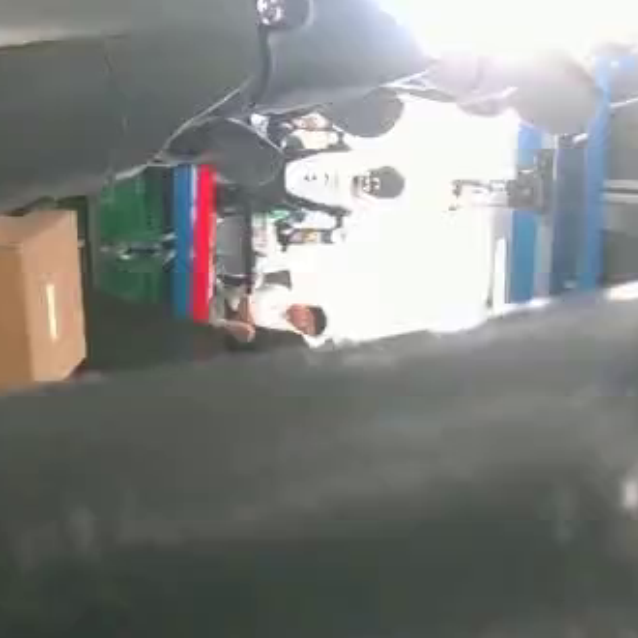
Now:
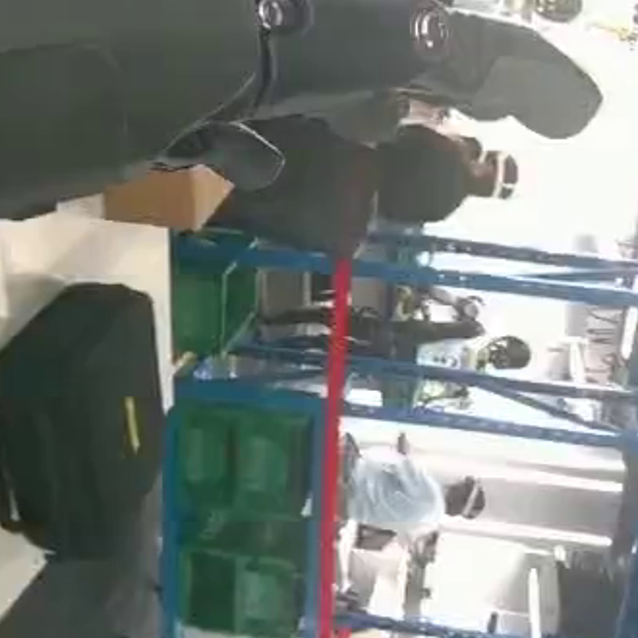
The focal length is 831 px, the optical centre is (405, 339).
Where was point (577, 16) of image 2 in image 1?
[401, 193]
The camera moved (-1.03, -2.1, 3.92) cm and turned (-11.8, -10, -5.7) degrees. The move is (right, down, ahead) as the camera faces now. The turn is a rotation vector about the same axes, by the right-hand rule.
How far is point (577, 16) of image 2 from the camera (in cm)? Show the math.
Same point in image 1: (401, 193)
Lens distortion: small
With the camera's turn undone = (401, 193) rotated by (11.8, 10, 5.7) degrees = (577, 11)
Shift in y = 11 - 16 = -5 px, too small to triangulate
Estimated depth ≈ 411.8 cm
